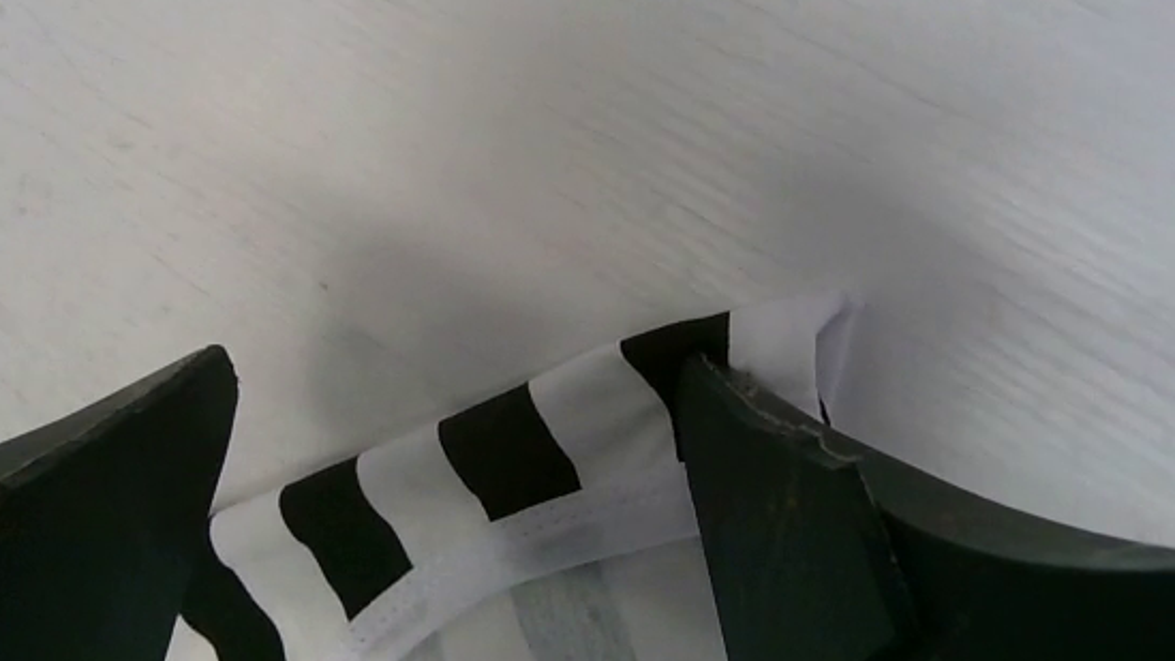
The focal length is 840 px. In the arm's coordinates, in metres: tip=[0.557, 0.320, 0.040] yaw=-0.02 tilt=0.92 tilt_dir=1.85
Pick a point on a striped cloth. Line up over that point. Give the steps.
Striped cloth: at (474, 600)
Going straight down, the gripper lands at: (484, 364)
Offset right in the picture ≈ 0.000 m
Offset up in the picture ≈ -0.045 m
Picture right, in the arm's axes = (cos(yaw), sin(yaw)) = (cos(-0.02), sin(-0.02)) = (1.000, -0.020)
Picture up, in the arm's axes = (-sin(yaw), cos(yaw)) = (0.020, 1.000)
Move = offset right * picture right + offset up * picture up = 0.000 * (1.000, -0.020) + (-0.045) * (0.020, 1.000) = (-0.001, -0.045) m
New position = tip + move = (0.557, 0.320) + (-0.001, -0.045) = (0.556, 0.275) m
Distance to move = sqrt((-0.001)^2 + (-0.045)^2) = 0.045 m
Lined up before the move (within 0.02 m)? 0.045 >= 0.02, so no
